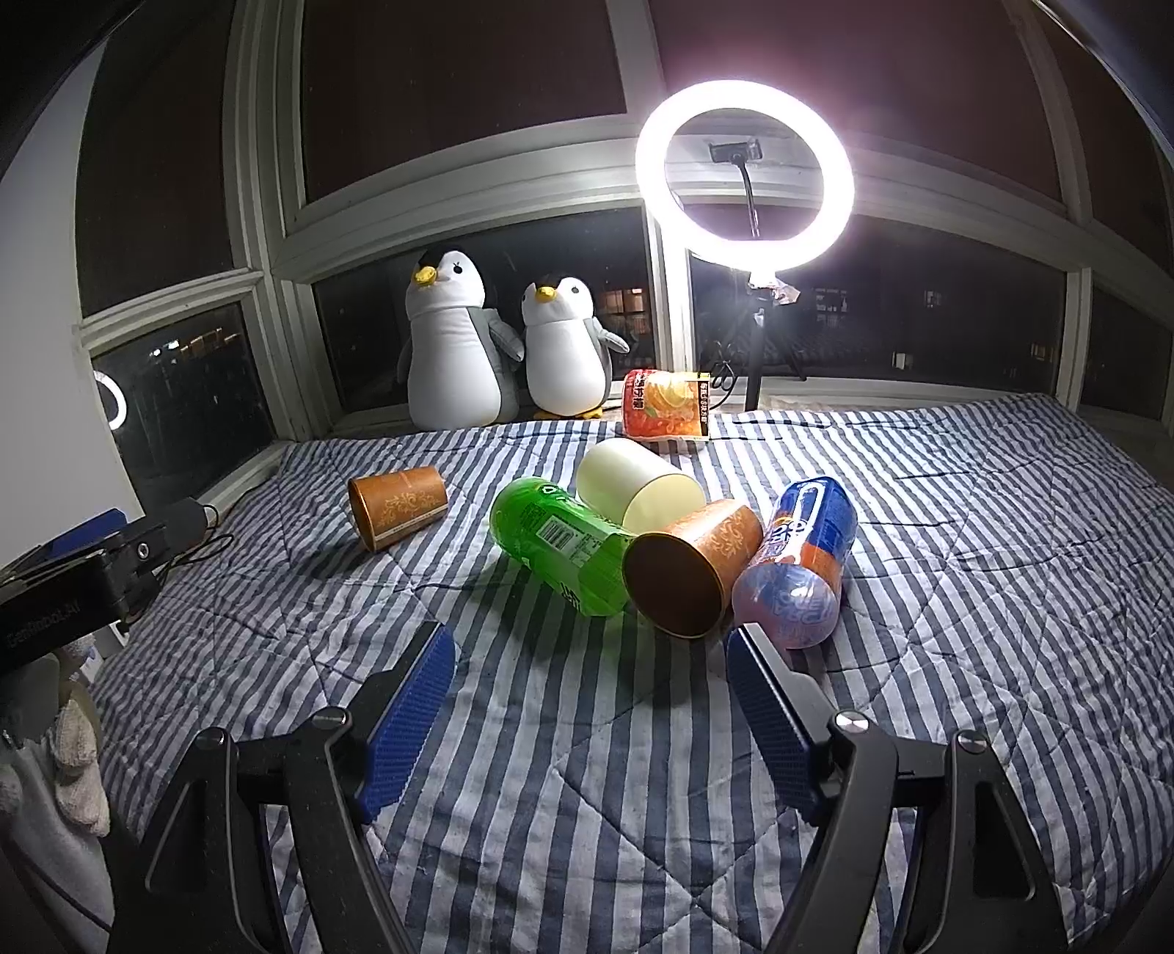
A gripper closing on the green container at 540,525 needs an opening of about 5.7 cm.
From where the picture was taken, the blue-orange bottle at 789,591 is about 23.0 cm away.
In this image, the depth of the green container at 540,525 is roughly 31.2 cm.
